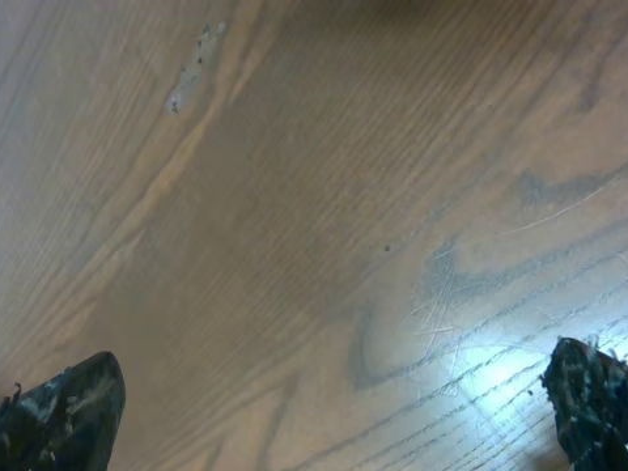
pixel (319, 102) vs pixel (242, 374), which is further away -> Pixel (242, 374)
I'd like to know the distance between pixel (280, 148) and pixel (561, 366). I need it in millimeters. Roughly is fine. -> Approximately 249mm
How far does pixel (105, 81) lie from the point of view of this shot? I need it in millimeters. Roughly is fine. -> Approximately 371mm
